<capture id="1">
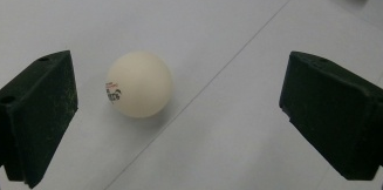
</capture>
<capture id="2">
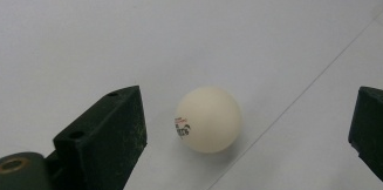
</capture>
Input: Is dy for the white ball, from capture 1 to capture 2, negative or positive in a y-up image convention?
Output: negative
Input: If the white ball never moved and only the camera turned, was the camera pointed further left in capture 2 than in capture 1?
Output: yes
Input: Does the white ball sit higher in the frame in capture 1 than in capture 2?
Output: yes
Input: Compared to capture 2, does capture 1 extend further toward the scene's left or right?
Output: right
